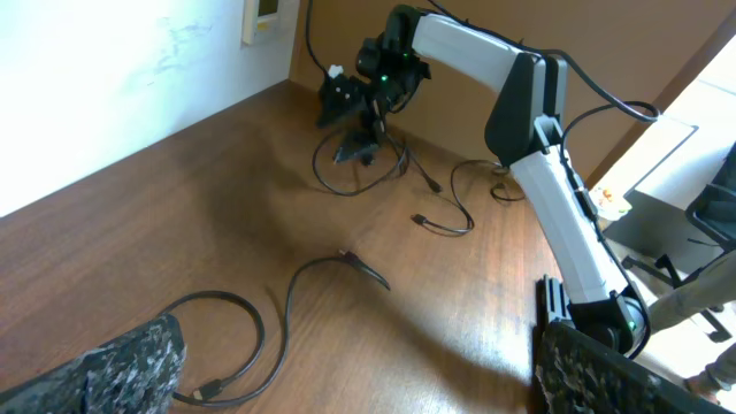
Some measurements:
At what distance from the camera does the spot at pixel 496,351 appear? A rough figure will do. About 0.55 m.
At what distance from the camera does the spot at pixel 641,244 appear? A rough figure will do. About 2.55 m.
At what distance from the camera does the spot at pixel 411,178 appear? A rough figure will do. About 0.84 m.
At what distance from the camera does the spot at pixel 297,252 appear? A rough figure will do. About 0.58 m.
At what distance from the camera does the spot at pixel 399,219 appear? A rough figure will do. About 0.72 m.
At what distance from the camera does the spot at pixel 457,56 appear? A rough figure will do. About 0.52 m.
